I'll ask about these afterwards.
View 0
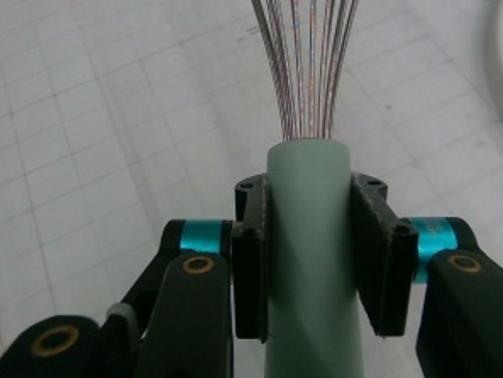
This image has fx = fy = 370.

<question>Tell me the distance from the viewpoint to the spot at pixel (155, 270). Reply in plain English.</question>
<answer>The depth is 2.9 in.</answer>
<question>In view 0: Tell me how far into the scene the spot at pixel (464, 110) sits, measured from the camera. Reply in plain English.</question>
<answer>It's roughly 6.6 in from the lens.</answer>
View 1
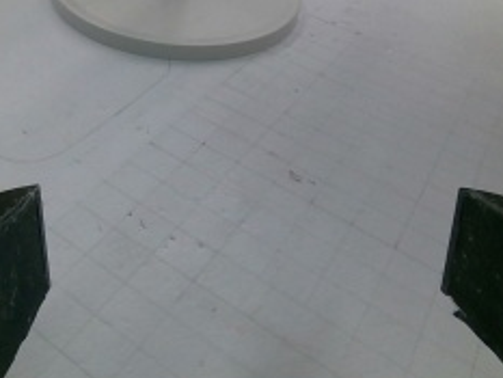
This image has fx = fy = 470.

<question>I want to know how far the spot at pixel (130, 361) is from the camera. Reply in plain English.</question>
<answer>Looks like 7.1 in.</answer>
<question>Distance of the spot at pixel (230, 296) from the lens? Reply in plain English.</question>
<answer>Estimated at 8.3 in.</answer>
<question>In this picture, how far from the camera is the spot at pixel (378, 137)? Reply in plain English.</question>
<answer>12.1 in.</answer>
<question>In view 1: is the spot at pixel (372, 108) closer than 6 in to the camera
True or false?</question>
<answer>false</answer>
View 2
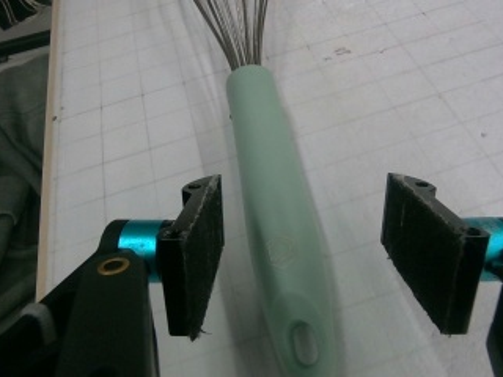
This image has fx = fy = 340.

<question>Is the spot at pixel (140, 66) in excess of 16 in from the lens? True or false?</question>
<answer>false</answer>
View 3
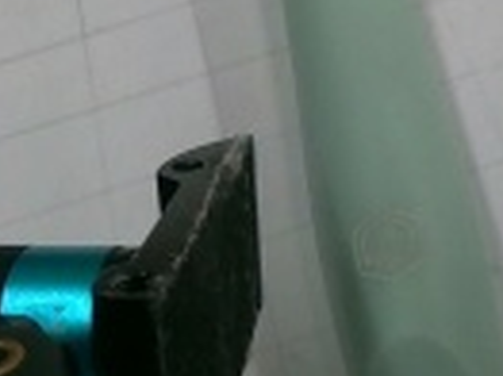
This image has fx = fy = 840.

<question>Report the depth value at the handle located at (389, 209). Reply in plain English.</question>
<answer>Its depth is about 4.1 in.</answer>
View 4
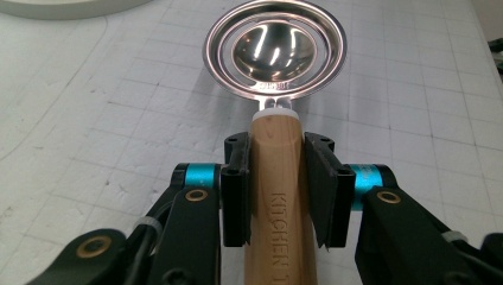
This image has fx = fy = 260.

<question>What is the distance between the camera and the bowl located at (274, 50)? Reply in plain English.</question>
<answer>Somewhere near 4.9 in.</answer>
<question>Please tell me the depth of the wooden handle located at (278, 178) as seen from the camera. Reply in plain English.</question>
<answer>I'd say 3.2 in.</answer>
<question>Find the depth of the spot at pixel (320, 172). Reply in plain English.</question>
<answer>Depth: 3.0 in.</answer>
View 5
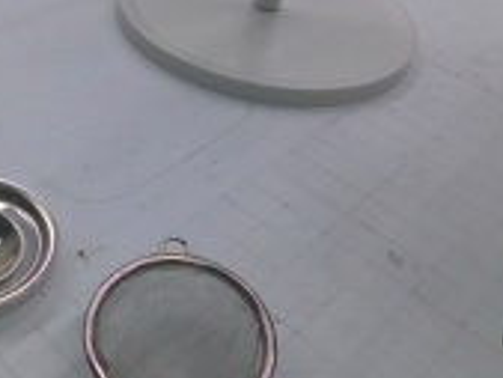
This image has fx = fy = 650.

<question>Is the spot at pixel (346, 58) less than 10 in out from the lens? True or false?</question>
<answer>false</answer>
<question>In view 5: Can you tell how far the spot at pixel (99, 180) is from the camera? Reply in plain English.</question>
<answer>That's 12.4 in.</answer>
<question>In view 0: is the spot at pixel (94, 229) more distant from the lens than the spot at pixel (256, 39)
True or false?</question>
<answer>false</answer>
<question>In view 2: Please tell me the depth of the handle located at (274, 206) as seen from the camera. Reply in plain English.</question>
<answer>The handle located at (274, 206) sits about 3.9 in away.</answer>
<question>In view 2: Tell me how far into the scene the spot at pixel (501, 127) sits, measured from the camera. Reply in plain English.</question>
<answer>It's about 5.7 in away.</answer>
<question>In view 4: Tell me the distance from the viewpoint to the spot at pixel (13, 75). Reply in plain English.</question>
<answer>It's 6.5 in away.</answer>
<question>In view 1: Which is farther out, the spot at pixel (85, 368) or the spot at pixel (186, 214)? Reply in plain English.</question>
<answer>The spot at pixel (186, 214) is further away.</answer>
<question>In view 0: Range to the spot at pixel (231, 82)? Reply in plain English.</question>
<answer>It's 7.4 in away.</answer>
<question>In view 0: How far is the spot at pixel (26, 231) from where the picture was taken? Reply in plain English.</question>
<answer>Its depth is about 6.7 in.</answer>
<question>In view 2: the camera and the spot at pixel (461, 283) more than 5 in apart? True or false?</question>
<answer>false</answer>
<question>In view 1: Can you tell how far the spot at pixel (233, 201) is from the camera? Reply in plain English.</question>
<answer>It's 9.8 in away.</answer>
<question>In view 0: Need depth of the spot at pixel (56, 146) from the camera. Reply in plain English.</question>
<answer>Somewhere near 7.3 in.</answer>
